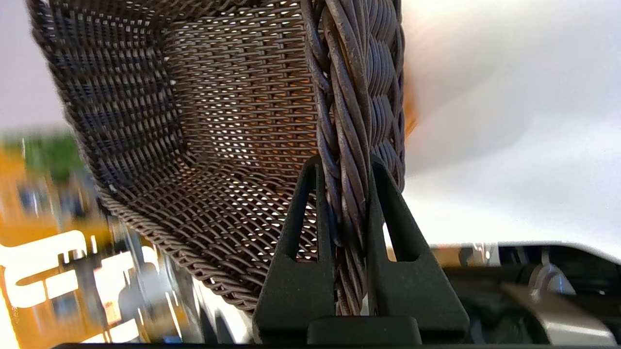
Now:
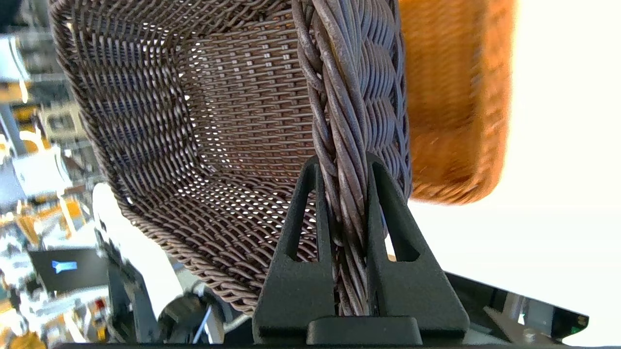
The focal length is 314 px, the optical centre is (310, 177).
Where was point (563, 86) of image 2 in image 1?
[469, 82]
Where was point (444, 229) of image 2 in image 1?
[440, 215]
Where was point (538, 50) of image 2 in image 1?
[446, 65]
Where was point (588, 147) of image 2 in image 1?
[502, 116]
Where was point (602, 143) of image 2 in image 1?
[509, 111]
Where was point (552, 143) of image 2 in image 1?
[481, 122]
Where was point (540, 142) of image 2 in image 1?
[473, 124]
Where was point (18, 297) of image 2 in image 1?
out of view
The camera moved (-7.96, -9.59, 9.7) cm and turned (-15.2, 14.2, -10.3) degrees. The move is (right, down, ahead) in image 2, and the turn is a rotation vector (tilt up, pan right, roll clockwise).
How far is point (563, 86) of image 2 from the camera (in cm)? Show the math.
In image 1: (469, 82)
Lens distortion: small
Corrected for the turn = (469, 82) rotated by (15.2, -14.2, 10.3) degrees = (413, 21)
Disparity in x = 413 - 563 = -150 px
Pixels from centre = 413 - 310 = 103 px
Depth = (focal length * move right - pixels from centre * move ahead) / disparity = (314 * (-7.96) - 103 * 9.7) / (-150) = (-2499.44 - 999.1) / (-150) = -3498.54 / (-150) = 23.3 cm
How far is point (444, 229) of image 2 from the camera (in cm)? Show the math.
In image 1: (440, 215)
Lens distortion: small
Corrected for the turn = (440, 215) rotated by (15.2, -14.2, 10.3) degrees = (355, 146)
Disparity in x = 355 - 444 = -89 px
Pixels from centre = 355 - 310 = 45 px
Depth = (focal length * move right - pixels from centre * move ahead) / disparity = (314 * (-7.96) - 45 * 9.7) / (-89) = (-2499.44 - 436.5) / (-89) = -2935.94 / (-89) = 33.0 cm
